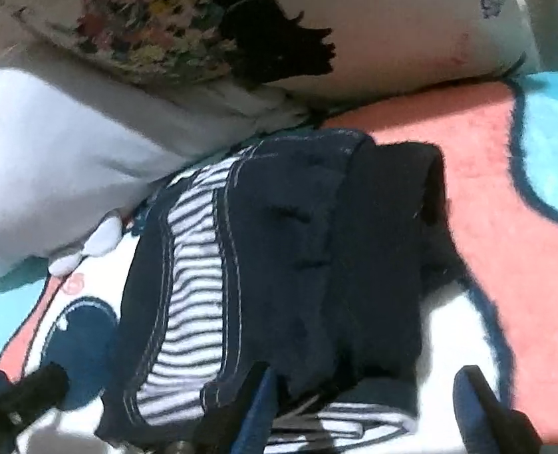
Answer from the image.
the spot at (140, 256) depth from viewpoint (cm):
21.8
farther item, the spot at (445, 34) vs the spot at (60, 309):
spot at (60, 309)
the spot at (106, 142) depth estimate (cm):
27.9
